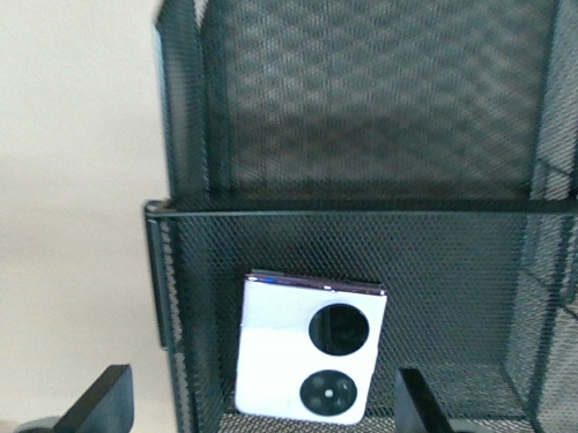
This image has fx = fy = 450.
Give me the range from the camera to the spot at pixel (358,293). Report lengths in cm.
Approximately 23 cm.

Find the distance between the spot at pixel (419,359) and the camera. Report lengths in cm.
The camera is 40 cm from the spot at pixel (419,359).

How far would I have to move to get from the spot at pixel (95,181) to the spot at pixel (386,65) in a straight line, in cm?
Somewhere around 25 cm.

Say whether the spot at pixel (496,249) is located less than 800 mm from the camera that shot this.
yes

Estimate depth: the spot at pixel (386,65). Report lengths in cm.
I'd estimate 33 cm.

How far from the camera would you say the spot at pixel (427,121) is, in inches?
About 13 in from the camera.

